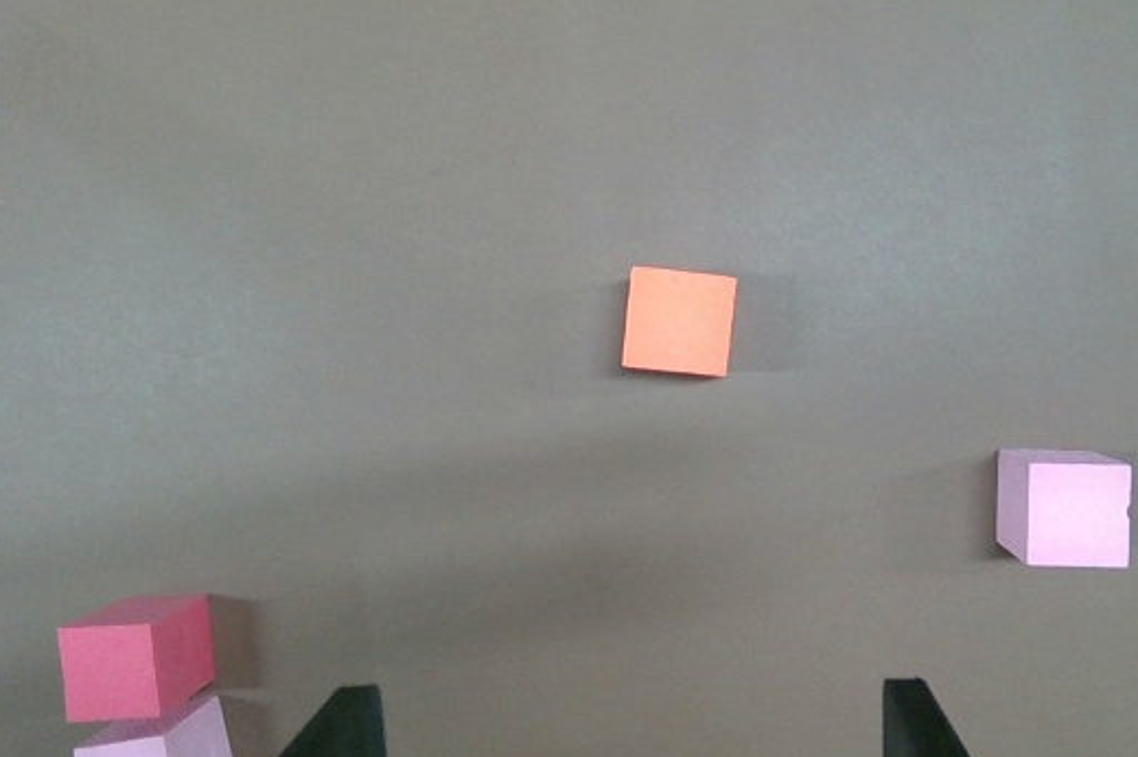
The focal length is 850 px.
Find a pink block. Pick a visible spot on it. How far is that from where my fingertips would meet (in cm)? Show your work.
Where the fingertips would meet: pixel (636, 692), depth ≈ 16.4 cm
Pink block: pixel (1064, 499), depth ≈ 49.3 cm
Forward = object depth - fingertip depth = 49.3 - 16.4 = 32.9 cm
Right of the fingertips ≈ 22.8 cm
Down from the fingertips ≈ 0.8 cm
Total distance = √(forward² + right² + down²) = √(32.9² + 22.8² + 0.8²) = 40.0 cm
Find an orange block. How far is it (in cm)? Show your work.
Position in the image: (679, 320)
Opposite edges: (626, 316), (731, 327)
Span in pixels = √((731 - 626)² + (327 - 316)²) = 106 px
Actual span ≈ 6.1 cm
Depth = focal length · actual span / span in pixels = 850 · 6.1 / 106 = 48.9 cm
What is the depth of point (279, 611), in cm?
57.6
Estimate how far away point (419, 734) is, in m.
0.577
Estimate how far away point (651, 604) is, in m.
0.566
